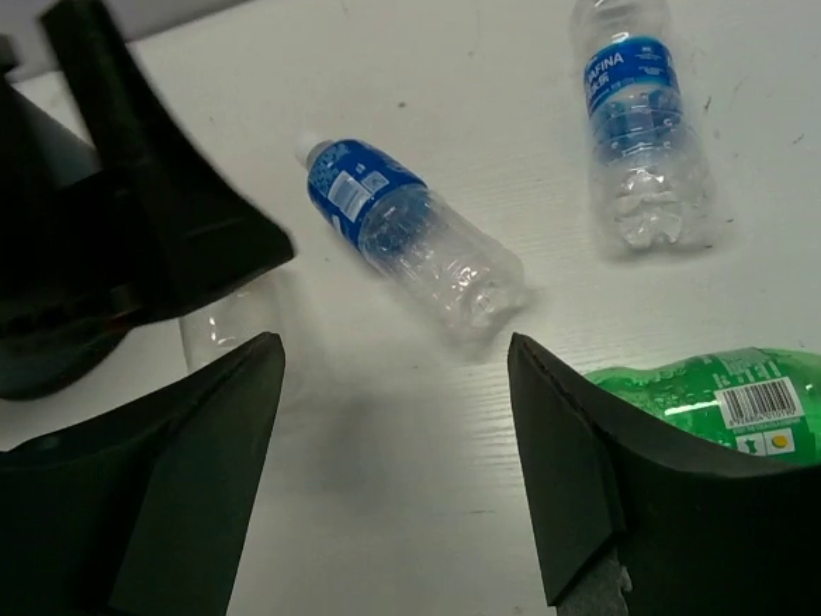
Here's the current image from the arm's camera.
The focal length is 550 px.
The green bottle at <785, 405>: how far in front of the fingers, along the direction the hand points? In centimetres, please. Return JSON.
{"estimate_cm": 2.7}
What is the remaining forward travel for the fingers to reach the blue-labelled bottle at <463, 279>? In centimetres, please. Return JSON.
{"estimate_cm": 14.3}
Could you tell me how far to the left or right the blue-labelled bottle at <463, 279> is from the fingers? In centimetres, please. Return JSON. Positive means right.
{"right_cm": 3.4}
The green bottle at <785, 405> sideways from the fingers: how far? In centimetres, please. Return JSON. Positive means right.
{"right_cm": 16.2}
